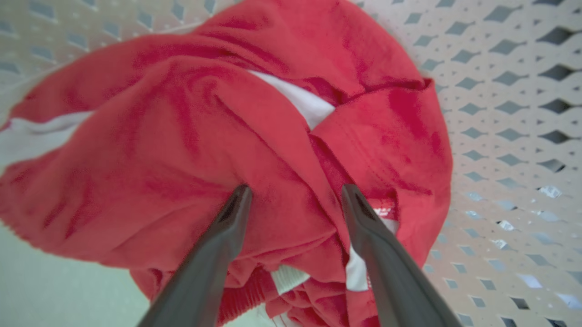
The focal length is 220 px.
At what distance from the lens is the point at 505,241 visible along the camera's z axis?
10.6cm

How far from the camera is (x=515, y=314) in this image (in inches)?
4.10

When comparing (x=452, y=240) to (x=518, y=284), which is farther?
(x=452, y=240)

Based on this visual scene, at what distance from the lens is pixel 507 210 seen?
0.102 m

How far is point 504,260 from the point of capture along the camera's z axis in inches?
4.25

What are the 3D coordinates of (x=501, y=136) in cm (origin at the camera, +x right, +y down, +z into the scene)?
(9.0, -0.9, 9.1)

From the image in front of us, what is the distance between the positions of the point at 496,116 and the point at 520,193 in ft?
0.123

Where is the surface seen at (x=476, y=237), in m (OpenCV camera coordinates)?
(0.103, 0.044, 0.119)

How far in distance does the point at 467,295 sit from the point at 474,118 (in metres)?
0.105

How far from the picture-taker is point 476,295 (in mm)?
121

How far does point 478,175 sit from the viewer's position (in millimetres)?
108

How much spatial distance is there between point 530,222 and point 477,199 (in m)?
0.023

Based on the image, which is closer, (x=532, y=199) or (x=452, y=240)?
(x=532, y=199)

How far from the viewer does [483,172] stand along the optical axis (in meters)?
0.105

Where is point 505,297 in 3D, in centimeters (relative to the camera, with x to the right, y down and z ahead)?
(11.3, 7.3, 10.8)

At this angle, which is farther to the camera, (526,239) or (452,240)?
(452,240)

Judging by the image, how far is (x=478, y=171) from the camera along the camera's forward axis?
0.107m

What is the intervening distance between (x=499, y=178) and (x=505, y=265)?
4.8cm

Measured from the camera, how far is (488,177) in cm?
10.4

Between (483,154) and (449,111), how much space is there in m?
0.025
